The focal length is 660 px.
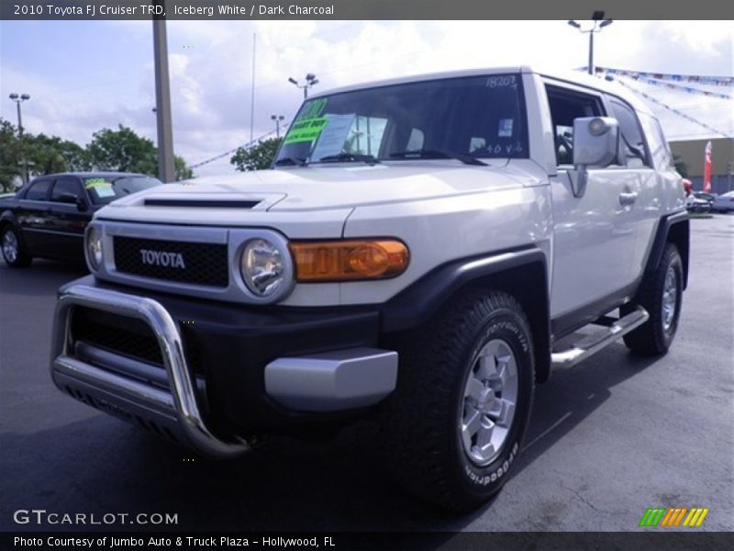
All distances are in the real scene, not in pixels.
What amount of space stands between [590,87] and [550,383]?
2.06m

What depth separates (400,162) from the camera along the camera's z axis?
3.65 m

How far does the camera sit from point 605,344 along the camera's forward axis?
157 inches

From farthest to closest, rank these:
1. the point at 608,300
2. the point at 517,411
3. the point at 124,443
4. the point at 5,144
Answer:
the point at 5,144 → the point at 608,300 → the point at 124,443 → the point at 517,411

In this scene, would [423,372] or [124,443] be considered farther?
[124,443]

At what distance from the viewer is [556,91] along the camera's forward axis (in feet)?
12.8

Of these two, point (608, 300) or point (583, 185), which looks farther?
point (608, 300)

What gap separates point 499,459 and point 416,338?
0.84 m

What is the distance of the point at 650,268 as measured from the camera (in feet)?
16.6

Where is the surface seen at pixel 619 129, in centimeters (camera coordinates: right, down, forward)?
(176, -102, 457)

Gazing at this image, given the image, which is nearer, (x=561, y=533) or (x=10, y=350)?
(x=561, y=533)

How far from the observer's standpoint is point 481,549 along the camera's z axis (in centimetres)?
264

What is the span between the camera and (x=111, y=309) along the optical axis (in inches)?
106

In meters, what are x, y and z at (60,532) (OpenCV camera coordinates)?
(-1.29, 1.08, 2.78)

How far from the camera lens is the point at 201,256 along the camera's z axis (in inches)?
104

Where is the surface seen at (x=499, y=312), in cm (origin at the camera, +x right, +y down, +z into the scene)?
(58, 16, 287)

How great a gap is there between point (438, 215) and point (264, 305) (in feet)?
2.55

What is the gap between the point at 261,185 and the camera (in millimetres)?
2990

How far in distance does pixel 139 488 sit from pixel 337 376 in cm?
145

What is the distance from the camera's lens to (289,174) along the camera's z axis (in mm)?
3357

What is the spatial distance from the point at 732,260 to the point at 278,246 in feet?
39.5

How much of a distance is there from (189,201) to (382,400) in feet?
3.95

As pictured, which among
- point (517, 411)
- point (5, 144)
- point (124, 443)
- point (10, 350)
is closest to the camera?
point (517, 411)
